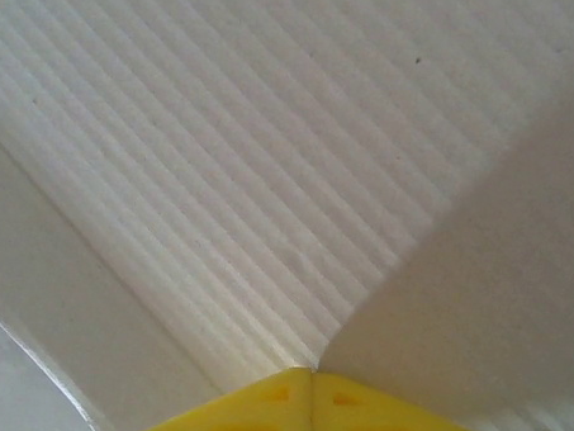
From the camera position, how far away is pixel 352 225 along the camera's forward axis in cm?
7.8

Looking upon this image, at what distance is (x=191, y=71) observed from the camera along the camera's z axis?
8.1 centimetres

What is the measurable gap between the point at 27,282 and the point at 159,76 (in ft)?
0.18

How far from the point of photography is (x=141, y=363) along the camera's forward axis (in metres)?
0.10

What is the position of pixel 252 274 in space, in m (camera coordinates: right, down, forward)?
(-0.006, 0.010, 0.086)

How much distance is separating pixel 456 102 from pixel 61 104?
6.9 cm

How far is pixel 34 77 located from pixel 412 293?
0.254 feet

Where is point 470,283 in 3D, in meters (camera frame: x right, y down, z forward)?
(0.028, 0.010, 0.075)

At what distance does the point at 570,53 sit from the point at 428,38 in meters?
0.02

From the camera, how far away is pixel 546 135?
0.214 ft

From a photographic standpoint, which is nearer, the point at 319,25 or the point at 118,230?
the point at 319,25

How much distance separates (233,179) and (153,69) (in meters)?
0.02

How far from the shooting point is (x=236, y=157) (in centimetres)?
8.1

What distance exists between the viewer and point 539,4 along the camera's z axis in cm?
6.2

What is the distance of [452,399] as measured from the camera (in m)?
0.08

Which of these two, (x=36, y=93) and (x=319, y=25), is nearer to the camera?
(x=319, y=25)

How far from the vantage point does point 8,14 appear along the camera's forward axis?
0.09 m

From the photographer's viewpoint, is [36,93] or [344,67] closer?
[344,67]

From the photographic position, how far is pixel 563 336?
0.07m

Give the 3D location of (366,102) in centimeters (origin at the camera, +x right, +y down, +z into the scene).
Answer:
(1.2, -1.6, 7.1)

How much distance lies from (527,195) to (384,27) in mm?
31
